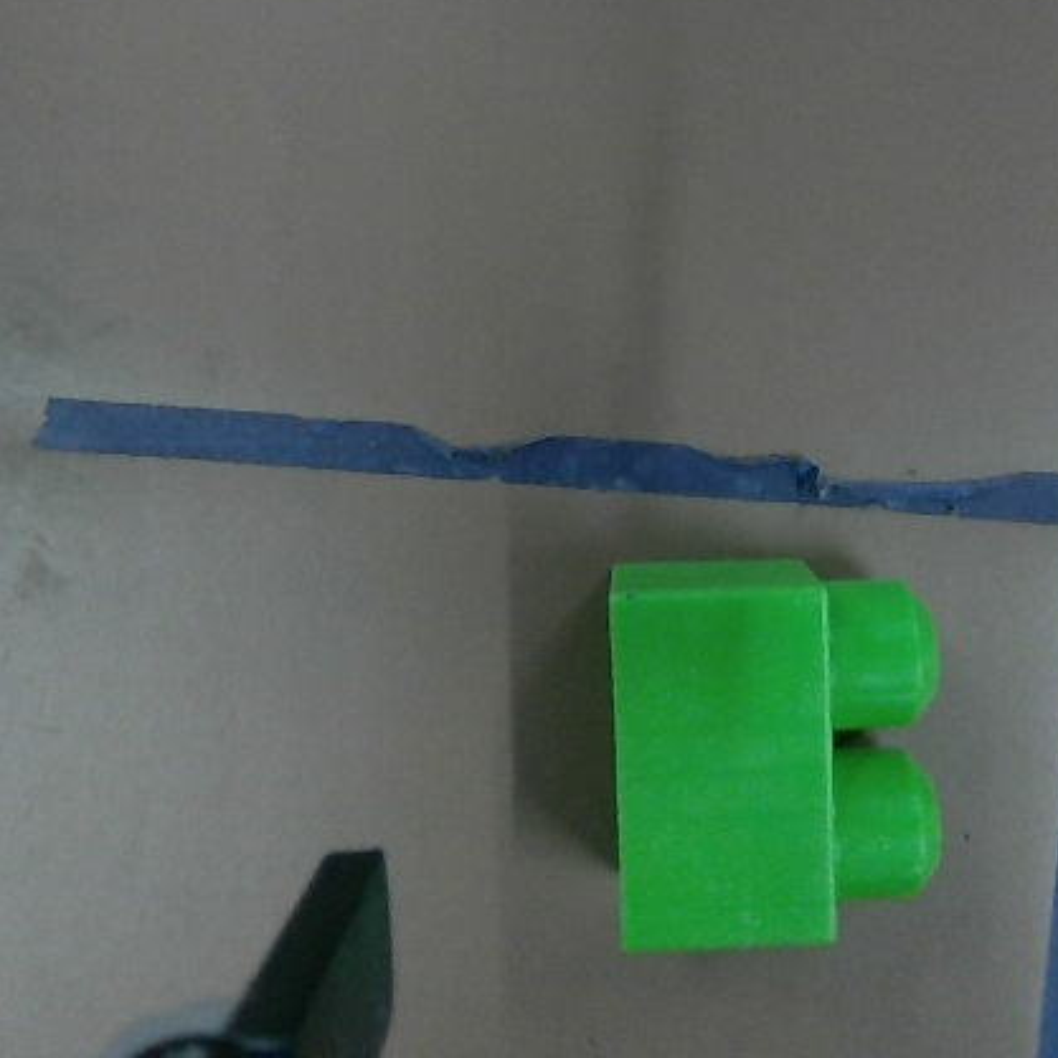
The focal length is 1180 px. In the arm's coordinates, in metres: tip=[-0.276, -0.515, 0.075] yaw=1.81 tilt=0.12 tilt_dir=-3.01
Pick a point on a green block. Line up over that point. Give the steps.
Green block: pixel (749, 785)
Where the gripper would land: (719, 787)
Offset right in the picture ≈ 0.005 m
Offset up in the picture ≈ 0.000 m
Picture right, in the arm's axes = (cos(yaw), sin(yaw)) = (cos(1.81), sin(1.81)) = (-0.237, 0.972)
Picture up, in the arm's axes = (-sin(yaw), cos(yaw)) = (-0.972, -0.237)
Move = offset right · picture right + offset up · picture up = 0.005 · (-0.237, 0.972) + 0.000 · (-0.972, -0.237) = (-0.001, 0.005) m
Goal = tip + move = (-0.276, -0.515) + (-0.001, 0.005) = (-0.277, -0.510) m
Distance to move = √((-0.001)² + 0.005²) = 0.005 m
Lined up already (within 0.02 m)? 0.005 < 0.02, so yes
